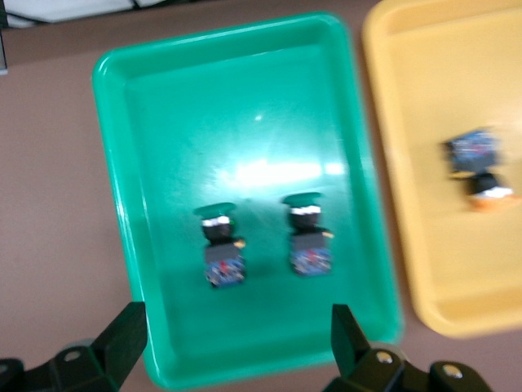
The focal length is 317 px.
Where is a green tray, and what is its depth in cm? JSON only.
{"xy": [164, 122], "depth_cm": 32.8}
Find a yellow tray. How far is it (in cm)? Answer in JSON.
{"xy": [432, 270], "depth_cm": 32.7}
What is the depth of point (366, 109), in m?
0.321
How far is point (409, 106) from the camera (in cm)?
32.6
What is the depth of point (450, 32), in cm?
32.6
